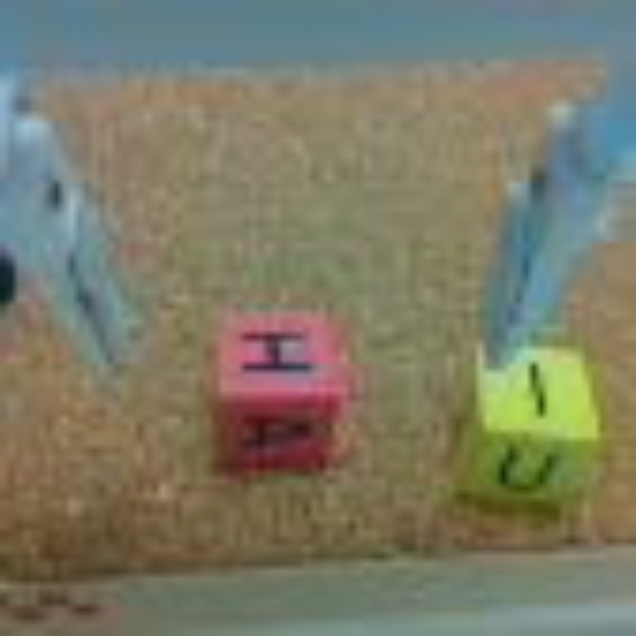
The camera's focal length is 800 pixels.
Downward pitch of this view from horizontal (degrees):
46 degrees
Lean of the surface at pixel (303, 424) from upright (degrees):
3 degrees
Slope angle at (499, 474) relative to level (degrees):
87 degrees
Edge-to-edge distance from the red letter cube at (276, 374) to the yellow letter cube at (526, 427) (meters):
0.040 metres
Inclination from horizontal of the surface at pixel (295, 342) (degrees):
3 degrees
